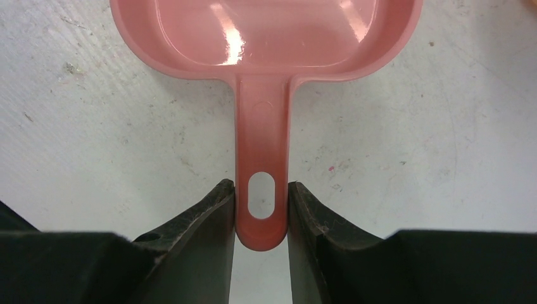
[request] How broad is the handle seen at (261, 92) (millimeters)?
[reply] 24
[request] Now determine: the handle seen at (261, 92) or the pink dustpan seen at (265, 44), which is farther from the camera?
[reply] pink dustpan
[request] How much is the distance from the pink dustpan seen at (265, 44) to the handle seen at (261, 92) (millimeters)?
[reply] 43
